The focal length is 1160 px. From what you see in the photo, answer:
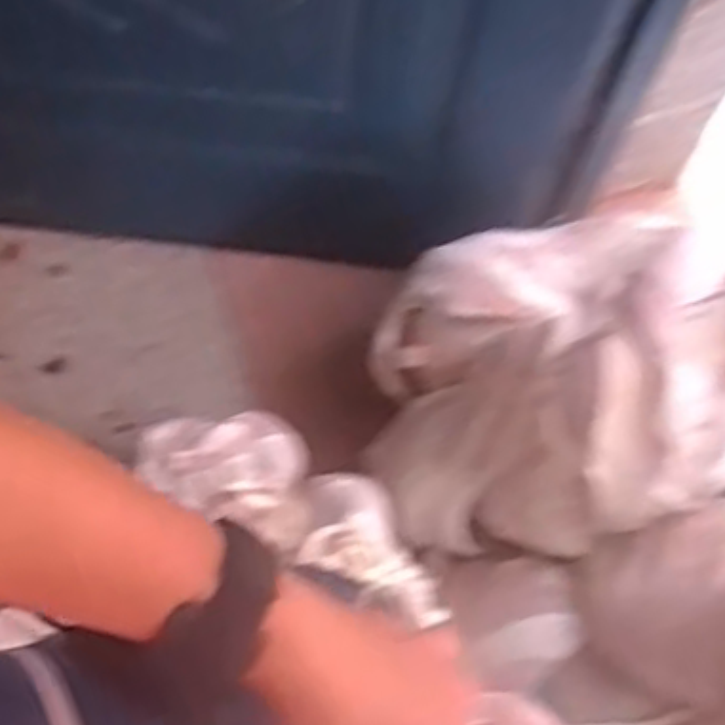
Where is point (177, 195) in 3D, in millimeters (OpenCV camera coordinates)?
(-174, -156, 1093)

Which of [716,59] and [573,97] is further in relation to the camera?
[716,59]

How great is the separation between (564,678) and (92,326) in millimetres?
547

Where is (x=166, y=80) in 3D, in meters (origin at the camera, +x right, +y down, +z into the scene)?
(-0.160, -0.227, 0.951)

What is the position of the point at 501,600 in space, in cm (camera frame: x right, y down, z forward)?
(10.8, 18.7, 90.7)

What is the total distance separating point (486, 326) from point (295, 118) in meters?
0.232

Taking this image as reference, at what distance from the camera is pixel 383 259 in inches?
44.73

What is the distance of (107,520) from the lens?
1.246ft

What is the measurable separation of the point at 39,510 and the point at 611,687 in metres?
0.600

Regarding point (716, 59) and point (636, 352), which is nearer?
point (636, 352)

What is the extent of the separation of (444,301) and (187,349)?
277mm

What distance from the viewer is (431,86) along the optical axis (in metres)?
0.926

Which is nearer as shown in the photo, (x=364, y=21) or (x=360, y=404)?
(x=364, y=21)

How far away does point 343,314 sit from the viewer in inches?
43.11

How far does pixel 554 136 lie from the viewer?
1.031 m

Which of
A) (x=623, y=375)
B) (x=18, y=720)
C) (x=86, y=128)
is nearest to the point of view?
(x=18, y=720)

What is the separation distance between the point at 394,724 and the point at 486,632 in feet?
1.583

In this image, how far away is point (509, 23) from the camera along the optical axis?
0.876 metres

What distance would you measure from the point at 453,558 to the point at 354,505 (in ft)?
0.433

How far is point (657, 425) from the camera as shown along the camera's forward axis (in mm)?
829

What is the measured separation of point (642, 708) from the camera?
84.5cm

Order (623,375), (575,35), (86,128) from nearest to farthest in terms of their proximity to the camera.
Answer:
(623,375), (575,35), (86,128)

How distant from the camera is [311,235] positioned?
1.121 meters
